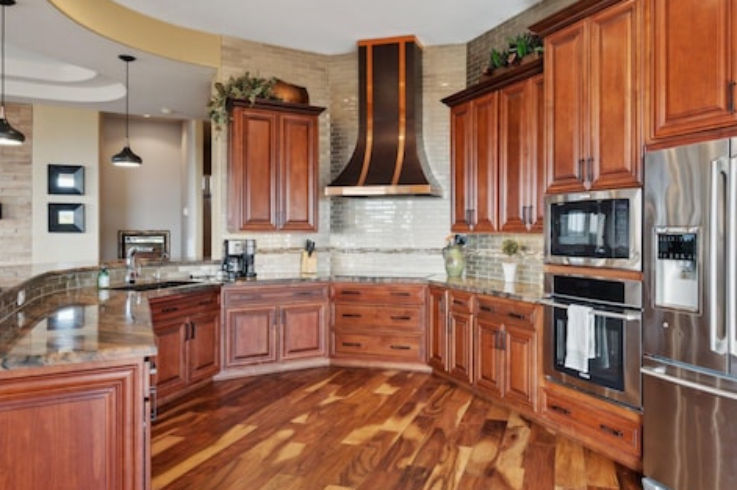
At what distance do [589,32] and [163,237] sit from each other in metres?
8.55

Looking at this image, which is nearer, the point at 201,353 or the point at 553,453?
the point at 553,453

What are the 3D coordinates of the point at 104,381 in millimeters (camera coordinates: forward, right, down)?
(1999, -963, 499)

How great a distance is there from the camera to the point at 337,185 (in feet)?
16.6

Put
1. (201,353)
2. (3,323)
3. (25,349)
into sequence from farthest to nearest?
(201,353), (3,323), (25,349)

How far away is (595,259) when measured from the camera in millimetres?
2824

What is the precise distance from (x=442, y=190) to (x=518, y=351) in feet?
6.64

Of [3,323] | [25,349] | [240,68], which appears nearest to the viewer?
[25,349]

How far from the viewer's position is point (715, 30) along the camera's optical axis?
7.16ft

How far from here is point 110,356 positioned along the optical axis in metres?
1.98

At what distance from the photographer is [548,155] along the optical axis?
3180mm

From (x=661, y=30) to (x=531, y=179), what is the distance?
1401mm

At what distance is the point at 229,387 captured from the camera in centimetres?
443

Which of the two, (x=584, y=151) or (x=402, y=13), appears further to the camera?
(x=402, y=13)

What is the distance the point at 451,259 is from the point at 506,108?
4.68 feet

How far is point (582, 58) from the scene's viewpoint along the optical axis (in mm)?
2903

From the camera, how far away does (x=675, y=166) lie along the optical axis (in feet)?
7.67

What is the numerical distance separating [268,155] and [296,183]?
38 cm

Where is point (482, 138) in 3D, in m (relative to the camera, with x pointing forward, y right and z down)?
(4.18, 0.96, -0.89)

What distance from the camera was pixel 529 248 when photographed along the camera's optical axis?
4.17 meters

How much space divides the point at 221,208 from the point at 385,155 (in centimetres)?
171

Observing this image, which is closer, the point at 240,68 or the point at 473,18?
the point at 473,18

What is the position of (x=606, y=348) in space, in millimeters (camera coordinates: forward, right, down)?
(2758, 1334, 578)
